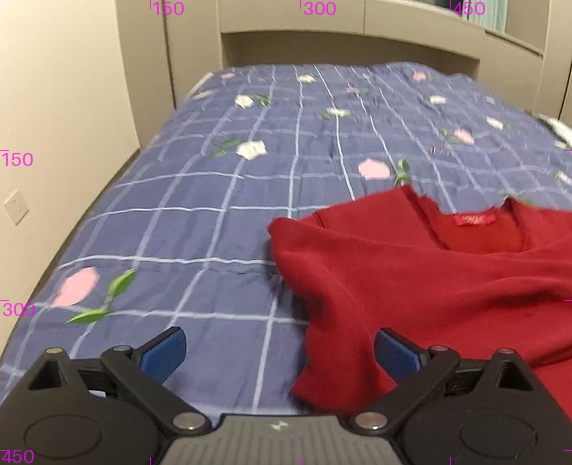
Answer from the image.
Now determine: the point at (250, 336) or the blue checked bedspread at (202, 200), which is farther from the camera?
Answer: The blue checked bedspread at (202, 200)
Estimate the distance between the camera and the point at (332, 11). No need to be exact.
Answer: Approximately 1.20 m
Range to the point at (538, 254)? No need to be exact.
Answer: Approximately 0.26 m
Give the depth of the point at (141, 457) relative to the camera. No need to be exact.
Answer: Approximately 0.04 m
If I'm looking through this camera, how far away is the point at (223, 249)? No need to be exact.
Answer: Approximately 0.27 m
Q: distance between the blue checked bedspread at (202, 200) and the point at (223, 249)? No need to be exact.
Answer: Approximately 0.08 m
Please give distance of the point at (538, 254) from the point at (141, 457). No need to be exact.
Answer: Approximately 0.37 m
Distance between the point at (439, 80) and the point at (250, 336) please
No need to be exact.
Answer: Approximately 0.99 m
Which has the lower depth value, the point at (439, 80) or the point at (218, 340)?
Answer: The point at (218, 340)
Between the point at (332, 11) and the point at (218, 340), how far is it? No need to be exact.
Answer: Approximately 1.53 m
